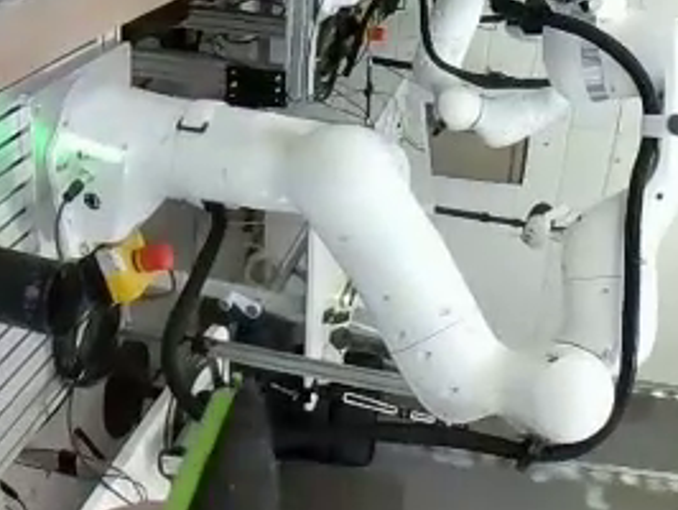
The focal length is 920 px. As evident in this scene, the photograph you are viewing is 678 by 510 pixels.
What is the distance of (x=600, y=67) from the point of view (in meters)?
1.03

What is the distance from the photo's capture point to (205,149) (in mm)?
999

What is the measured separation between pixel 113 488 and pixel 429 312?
18.59 inches

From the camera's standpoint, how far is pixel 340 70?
2.30 meters

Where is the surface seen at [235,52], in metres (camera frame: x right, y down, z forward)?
(-0.306, -0.577, 2.621)

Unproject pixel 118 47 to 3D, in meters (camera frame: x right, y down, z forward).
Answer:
(-0.280, -0.253, 1.116)

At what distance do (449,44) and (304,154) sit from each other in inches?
42.61

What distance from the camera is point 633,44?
100.7 centimetres

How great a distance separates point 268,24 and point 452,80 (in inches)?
33.14

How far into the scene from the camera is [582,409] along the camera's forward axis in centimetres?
101.6

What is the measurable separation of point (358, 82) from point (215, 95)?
484 millimetres

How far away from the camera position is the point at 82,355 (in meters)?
1.17

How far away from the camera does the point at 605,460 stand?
3.75 meters

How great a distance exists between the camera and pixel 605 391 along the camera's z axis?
3.359 ft

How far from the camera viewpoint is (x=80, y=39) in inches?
30.32

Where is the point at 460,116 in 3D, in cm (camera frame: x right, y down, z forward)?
(25.6, -29.5, 194.2)
